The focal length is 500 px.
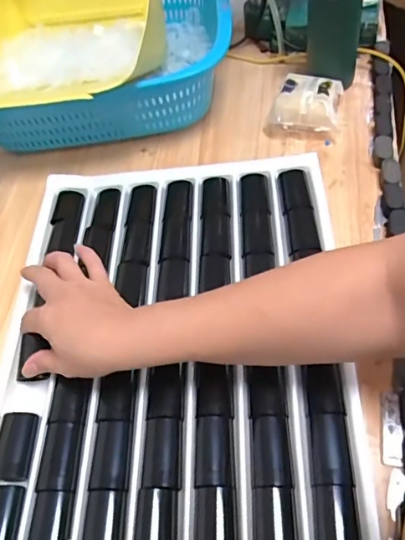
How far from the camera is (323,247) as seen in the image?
520 millimetres

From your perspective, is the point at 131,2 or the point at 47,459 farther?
the point at 131,2

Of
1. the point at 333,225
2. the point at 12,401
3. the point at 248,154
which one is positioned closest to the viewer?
the point at 12,401

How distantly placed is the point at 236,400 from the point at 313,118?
365 mm

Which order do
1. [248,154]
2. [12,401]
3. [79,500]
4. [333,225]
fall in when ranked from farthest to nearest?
[248,154] > [333,225] > [12,401] > [79,500]

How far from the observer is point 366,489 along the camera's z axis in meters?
0.387

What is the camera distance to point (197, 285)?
51.1 centimetres

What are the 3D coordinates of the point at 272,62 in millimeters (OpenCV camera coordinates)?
(104, -308, 740)

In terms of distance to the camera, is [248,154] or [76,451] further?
[248,154]

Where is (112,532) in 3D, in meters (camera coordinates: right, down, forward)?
(-0.071, 0.207, 0.388)

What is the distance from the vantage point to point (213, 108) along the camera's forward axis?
0.699 meters

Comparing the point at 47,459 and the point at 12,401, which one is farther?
the point at 12,401

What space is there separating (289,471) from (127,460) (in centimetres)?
13.5

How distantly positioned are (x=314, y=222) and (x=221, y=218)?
0.337 ft

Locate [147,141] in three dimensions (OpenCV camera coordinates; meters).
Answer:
(-0.074, -0.173, 0.672)

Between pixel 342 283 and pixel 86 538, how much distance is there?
0.918 feet

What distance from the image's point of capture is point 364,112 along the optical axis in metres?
0.661

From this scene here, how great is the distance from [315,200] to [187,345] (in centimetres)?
25.7

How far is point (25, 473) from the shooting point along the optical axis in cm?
43.4

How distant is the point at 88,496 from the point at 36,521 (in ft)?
0.144

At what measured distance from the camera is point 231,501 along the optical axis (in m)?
0.392

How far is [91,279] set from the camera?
18.42 inches

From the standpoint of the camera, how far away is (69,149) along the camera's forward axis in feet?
2.251
